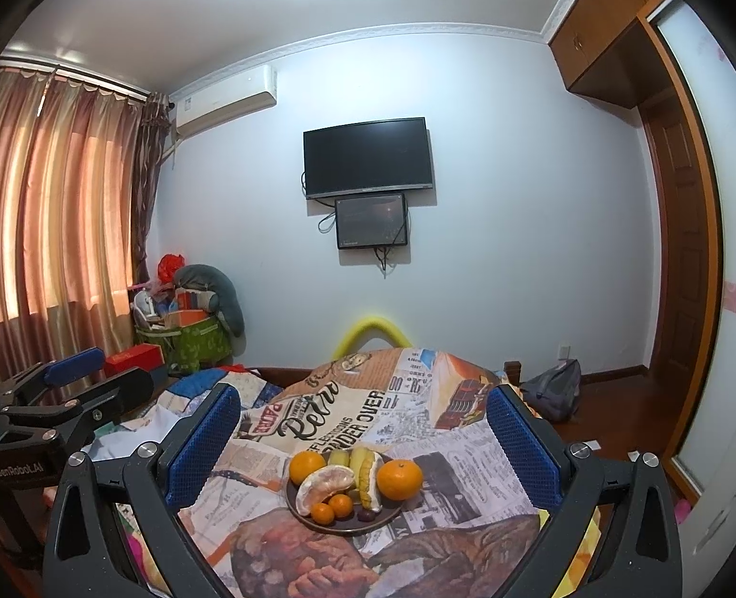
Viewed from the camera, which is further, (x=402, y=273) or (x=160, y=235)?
(x=160, y=235)

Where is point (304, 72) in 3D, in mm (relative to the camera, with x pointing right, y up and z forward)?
(-426, 1562, 1550)

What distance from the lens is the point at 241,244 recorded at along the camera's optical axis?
1818 millimetres

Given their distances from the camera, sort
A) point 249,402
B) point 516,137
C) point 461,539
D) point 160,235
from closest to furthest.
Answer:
point 461,539, point 249,402, point 516,137, point 160,235

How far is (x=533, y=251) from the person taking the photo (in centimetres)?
155.5

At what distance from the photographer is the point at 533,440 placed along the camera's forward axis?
0.261ft

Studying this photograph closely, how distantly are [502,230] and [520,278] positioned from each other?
12.09 inches

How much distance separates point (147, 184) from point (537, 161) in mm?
2733

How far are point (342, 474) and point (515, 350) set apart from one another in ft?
5.31

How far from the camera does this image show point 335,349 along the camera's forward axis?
1.84 m

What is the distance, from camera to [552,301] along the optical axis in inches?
62.43

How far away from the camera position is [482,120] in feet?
4.79

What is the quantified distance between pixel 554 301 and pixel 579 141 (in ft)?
3.62

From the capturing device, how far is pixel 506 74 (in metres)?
1.36

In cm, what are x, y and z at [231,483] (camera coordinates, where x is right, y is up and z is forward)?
(-22.8, -30.9, 38.4)

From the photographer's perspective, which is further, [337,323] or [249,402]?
[337,323]

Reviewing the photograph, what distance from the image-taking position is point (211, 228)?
1.84m
